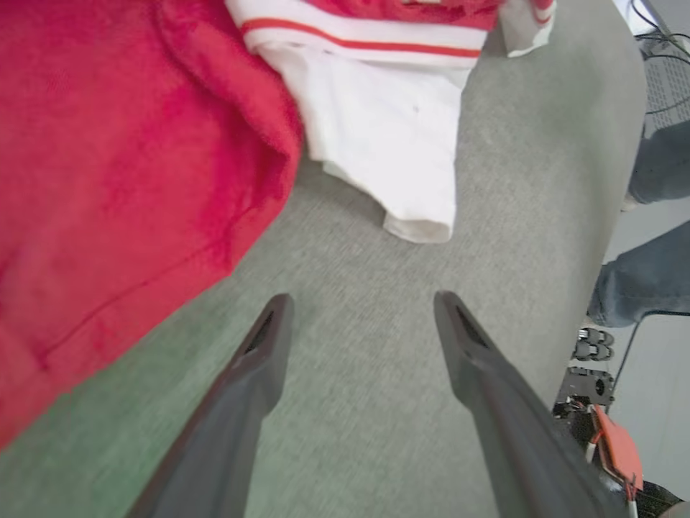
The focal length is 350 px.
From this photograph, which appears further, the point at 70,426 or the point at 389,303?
the point at 389,303

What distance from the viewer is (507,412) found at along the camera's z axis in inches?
2.73

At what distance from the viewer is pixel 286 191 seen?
0.14 metres

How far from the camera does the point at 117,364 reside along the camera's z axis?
0.11 meters

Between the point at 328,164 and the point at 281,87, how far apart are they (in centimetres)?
3.7

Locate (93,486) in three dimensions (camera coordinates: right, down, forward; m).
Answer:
(-0.074, 0.067, 0.106)

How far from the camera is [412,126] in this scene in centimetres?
16.3

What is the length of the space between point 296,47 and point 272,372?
0.12 metres

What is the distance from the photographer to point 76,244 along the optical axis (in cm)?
11.4

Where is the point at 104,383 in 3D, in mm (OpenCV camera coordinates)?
(-73, 38, 111)

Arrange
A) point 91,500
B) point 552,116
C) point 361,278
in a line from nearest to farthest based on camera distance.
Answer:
point 91,500 → point 361,278 → point 552,116

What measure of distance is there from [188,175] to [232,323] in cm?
5.7

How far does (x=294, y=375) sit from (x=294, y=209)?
63mm

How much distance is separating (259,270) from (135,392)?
54 mm

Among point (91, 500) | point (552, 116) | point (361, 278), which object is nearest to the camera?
point (91, 500)

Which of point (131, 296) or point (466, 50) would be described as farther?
point (466, 50)

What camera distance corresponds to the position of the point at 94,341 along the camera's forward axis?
11.2cm

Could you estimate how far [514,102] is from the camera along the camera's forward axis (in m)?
0.21

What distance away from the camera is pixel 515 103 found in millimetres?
211

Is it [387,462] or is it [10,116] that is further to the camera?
[387,462]

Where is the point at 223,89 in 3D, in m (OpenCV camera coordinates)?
(-0.046, -0.064, 0.133)

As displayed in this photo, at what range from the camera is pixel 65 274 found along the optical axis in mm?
112

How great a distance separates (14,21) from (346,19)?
0.377 ft
